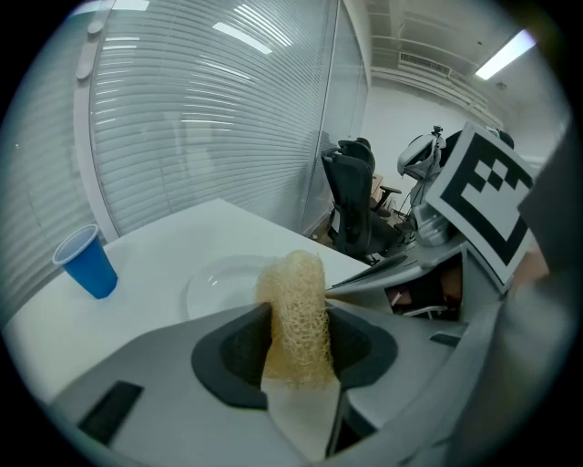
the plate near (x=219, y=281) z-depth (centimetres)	14.3
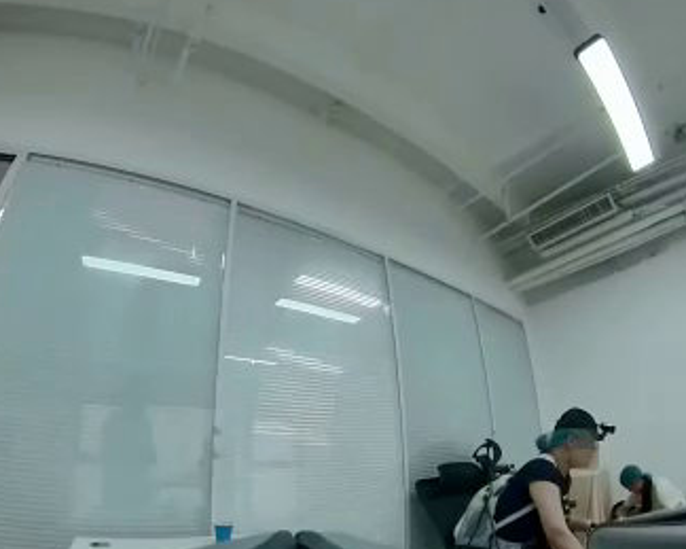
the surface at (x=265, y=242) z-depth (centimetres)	172.7
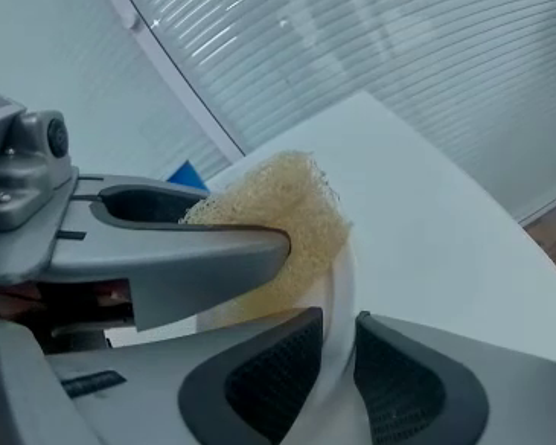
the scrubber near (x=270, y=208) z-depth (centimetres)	10.7
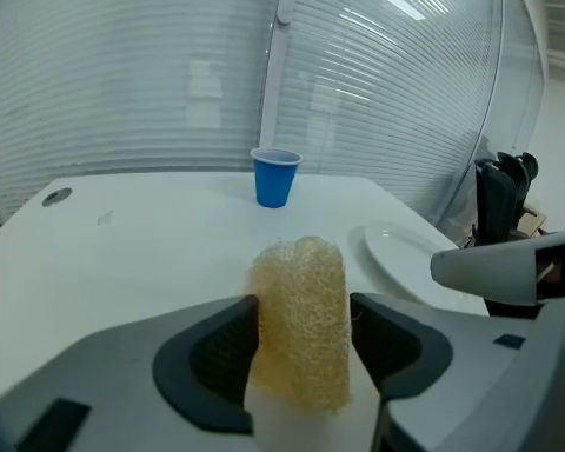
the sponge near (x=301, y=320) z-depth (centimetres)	10.1
